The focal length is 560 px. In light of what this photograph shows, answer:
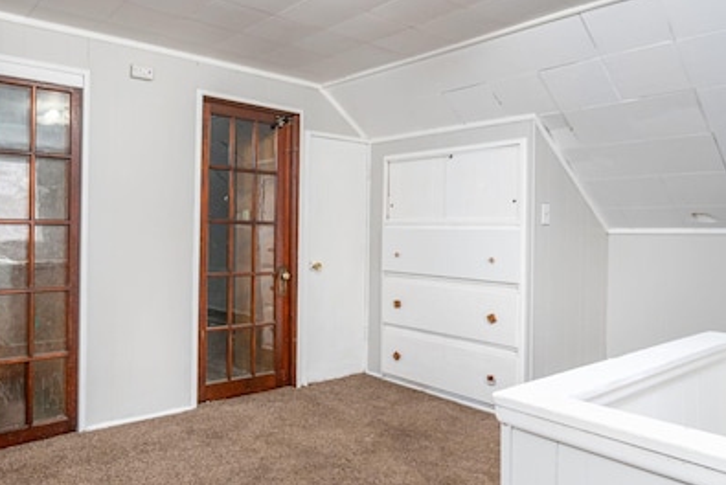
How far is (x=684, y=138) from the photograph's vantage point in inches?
129

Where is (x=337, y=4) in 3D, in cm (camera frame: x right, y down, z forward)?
(-14, -120, 279)

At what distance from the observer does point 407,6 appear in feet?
9.25

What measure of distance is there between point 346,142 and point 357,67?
75cm

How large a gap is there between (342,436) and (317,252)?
4.88 feet

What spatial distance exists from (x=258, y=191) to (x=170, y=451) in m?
1.86

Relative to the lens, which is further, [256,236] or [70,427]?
[256,236]

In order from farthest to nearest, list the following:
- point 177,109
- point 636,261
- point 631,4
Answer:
point 636,261
point 177,109
point 631,4

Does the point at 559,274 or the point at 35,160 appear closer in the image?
the point at 35,160

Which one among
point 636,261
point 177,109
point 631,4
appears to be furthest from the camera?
point 636,261

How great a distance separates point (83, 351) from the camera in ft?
10.0

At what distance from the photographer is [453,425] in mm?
3482

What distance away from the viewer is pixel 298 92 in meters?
4.16

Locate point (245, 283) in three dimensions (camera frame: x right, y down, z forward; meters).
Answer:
(-0.85, 0.29, 3.90)

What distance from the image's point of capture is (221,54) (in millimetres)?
3542

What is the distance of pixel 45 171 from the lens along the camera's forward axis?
2946mm

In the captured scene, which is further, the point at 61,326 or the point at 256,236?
the point at 256,236

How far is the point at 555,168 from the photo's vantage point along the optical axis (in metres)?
3.83

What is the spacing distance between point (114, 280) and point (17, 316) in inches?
21.8

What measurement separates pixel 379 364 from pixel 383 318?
371 mm

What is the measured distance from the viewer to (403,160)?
14.3 feet

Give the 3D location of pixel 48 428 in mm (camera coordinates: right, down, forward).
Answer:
(-1757, 1042, 2939)

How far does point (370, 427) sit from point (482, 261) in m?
1.32
